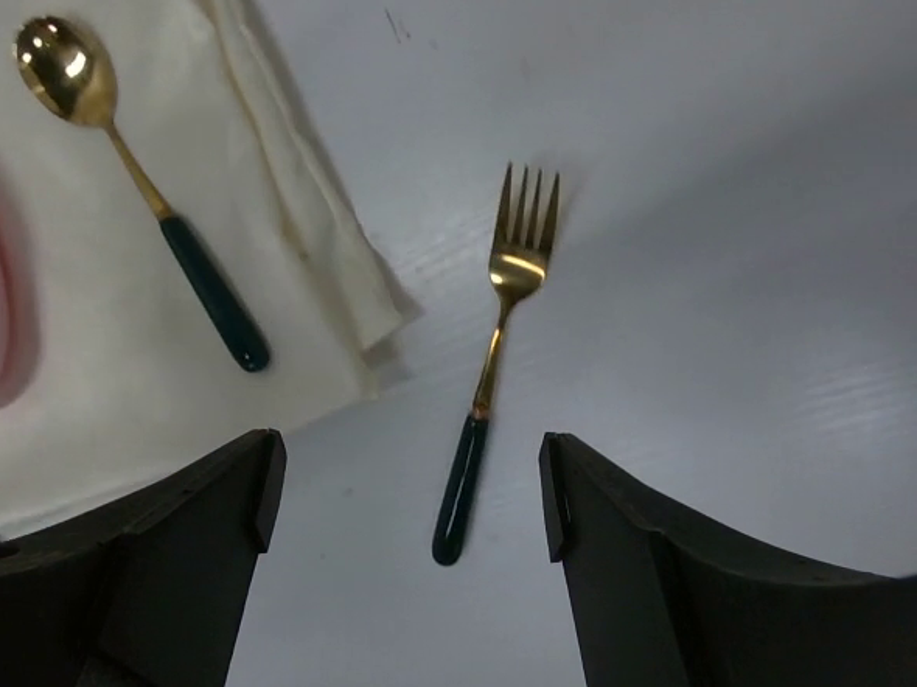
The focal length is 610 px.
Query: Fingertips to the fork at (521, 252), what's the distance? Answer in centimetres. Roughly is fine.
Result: 12 cm.
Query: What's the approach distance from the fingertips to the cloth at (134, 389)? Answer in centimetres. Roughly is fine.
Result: 12 cm.
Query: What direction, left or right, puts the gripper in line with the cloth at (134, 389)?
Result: Left.
